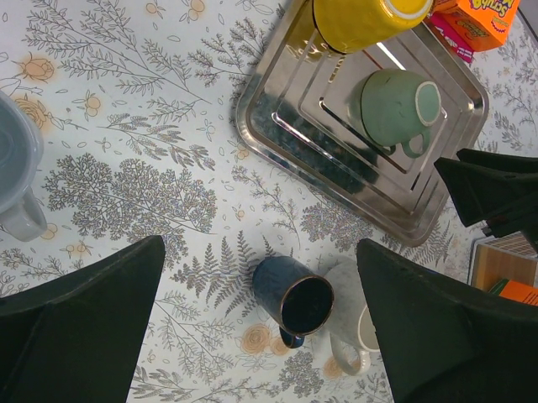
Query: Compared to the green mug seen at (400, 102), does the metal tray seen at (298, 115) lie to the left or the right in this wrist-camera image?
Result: left
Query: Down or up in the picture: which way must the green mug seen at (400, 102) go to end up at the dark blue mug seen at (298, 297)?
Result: down
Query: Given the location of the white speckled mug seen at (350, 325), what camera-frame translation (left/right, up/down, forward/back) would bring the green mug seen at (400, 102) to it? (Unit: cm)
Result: left: 5.9 centimetres, down: 24.4 centimetres, back: 1.0 centimetres
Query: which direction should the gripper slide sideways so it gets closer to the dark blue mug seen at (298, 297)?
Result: right
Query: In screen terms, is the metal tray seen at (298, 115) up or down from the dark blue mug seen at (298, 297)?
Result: up
